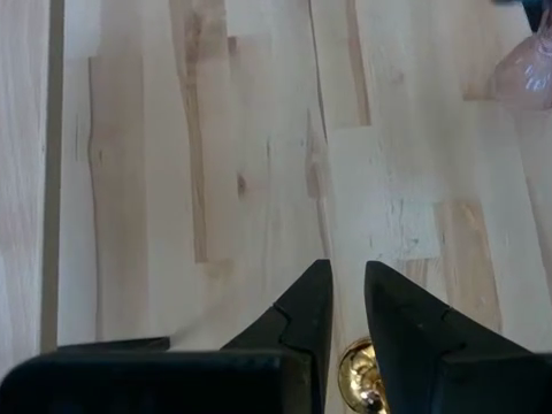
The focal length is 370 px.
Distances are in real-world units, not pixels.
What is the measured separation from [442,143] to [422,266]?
115 millimetres

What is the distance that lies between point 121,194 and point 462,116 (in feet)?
1.087

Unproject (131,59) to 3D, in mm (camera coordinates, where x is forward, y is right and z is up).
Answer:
(396, -145, 150)

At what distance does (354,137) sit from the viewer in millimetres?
345

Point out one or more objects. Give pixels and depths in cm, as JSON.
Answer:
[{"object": "gold holder", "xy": [358, 370], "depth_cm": 30.2}]

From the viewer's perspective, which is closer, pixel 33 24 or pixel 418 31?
pixel 33 24

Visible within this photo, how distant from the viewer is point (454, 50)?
0.345 meters

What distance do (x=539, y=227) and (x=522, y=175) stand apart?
1.91 inches

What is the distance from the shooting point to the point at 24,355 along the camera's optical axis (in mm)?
201

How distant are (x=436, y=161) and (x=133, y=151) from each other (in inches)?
11.34

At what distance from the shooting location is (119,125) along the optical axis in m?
0.384

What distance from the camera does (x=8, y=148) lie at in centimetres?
22.4

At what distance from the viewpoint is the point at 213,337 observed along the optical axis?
0.333 m

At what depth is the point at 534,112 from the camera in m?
0.323

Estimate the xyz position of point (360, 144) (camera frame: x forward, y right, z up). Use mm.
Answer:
(343, 80, 59)

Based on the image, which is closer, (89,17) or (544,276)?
(544,276)

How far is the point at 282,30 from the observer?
14.82 inches
